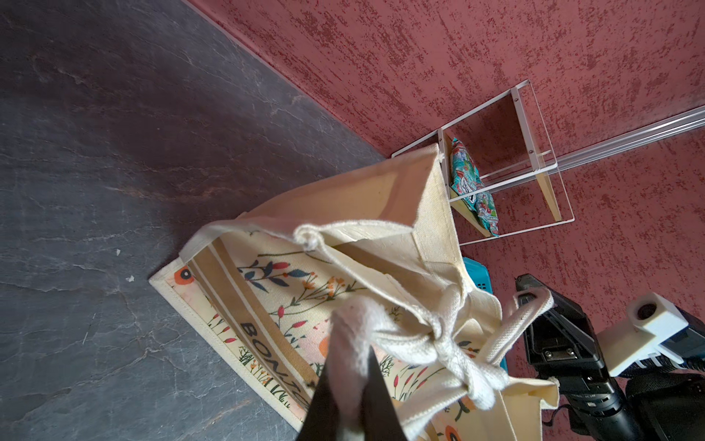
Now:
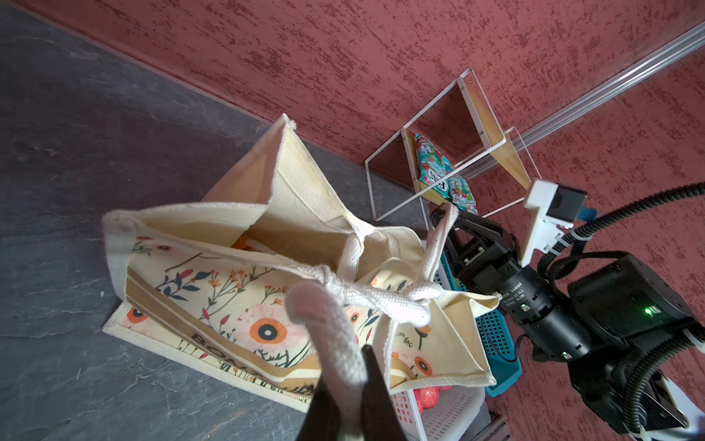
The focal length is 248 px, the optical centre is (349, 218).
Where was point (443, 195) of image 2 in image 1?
[469, 206]
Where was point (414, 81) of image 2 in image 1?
[467, 82]
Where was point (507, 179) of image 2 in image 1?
[530, 202]
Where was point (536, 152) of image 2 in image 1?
[565, 180]
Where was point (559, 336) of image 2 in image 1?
moved
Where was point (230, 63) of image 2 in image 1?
[280, 20]
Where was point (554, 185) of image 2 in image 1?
moved
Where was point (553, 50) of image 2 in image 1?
[617, 78]
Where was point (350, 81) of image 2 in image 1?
[401, 67]
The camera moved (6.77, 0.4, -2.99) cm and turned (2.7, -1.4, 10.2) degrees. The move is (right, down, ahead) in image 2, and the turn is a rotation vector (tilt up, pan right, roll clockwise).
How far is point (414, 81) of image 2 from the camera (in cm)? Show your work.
Same point in image 1: (467, 82)
Lens distortion: small, but non-square pixels can throw off triangulation
Estimated depth ≈ 57.2 cm
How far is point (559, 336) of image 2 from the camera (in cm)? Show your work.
Same point in image 1: it moved, so can't triangulate
Estimated depth ≈ 26.2 cm
